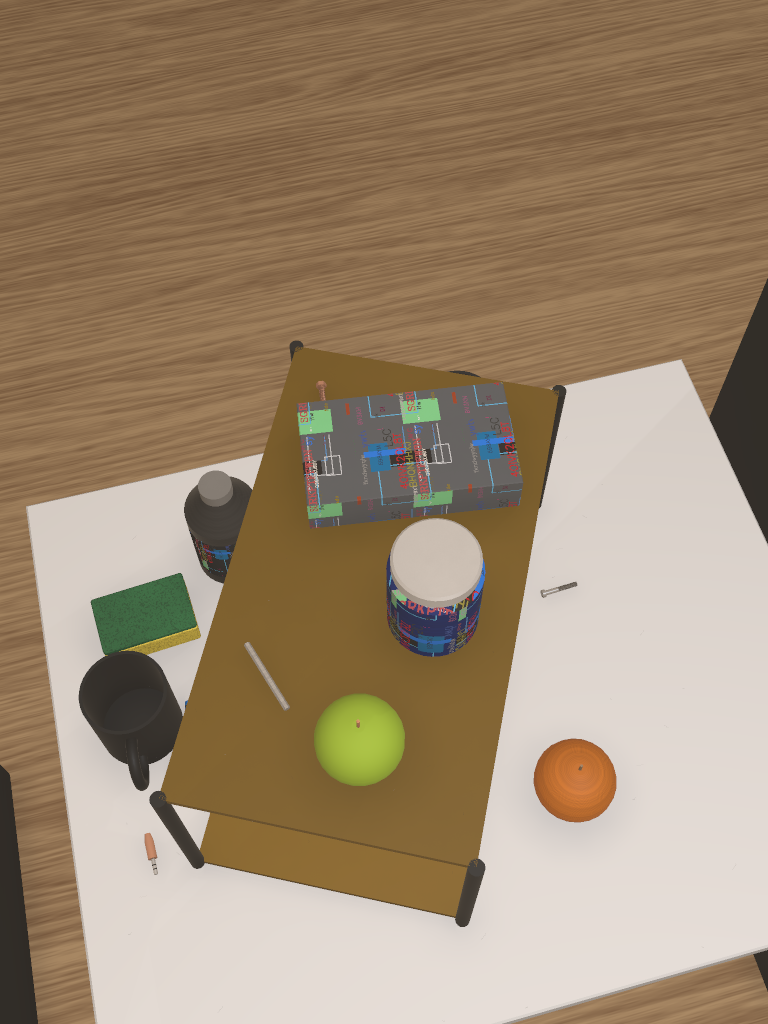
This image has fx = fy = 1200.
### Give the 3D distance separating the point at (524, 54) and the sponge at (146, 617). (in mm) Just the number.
1963

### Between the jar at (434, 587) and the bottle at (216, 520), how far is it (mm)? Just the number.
315

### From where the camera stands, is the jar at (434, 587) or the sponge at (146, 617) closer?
jar

